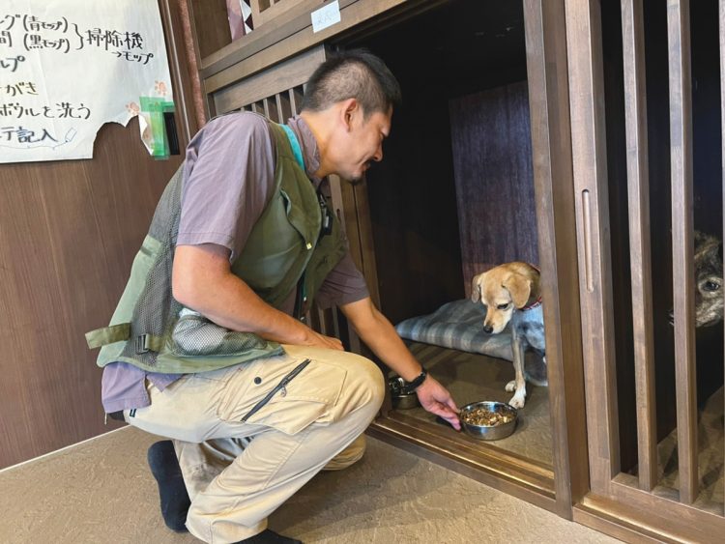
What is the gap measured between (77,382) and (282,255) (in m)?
1.24

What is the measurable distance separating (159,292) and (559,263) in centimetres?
93

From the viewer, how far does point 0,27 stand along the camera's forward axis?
175 centimetres

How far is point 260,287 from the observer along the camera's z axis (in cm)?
131

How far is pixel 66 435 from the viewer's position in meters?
1.98

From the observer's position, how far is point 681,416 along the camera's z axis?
3.61ft

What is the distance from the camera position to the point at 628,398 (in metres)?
1.37

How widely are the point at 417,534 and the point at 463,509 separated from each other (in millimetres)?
158

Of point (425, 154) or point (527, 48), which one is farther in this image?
point (425, 154)

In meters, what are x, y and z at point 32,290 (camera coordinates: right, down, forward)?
(-1.21, 0.07, 1.89)

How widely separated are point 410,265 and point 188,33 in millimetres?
1509

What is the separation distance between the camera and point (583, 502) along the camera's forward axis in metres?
1.28

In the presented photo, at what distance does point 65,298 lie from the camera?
6.41 feet

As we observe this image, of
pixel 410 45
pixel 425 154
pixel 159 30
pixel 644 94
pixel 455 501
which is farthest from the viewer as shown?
pixel 425 154

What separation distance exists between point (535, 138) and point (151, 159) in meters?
1.59

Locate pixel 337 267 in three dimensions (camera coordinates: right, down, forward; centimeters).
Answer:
(-7, -1, 156)

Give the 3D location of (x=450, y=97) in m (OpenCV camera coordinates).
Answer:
(0.49, -0.97, 2.86)

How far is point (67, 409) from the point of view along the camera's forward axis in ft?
6.49

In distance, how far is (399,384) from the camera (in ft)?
6.81

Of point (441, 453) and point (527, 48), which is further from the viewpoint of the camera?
point (441, 453)

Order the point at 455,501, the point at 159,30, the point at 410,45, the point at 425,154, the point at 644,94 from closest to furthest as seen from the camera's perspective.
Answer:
1. the point at 644,94
2. the point at 455,501
3. the point at 410,45
4. the point at 159,30
5. the point at 425,154

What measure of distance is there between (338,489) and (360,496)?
76 millimetres

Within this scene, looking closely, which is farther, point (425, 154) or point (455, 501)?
point (425, 154)
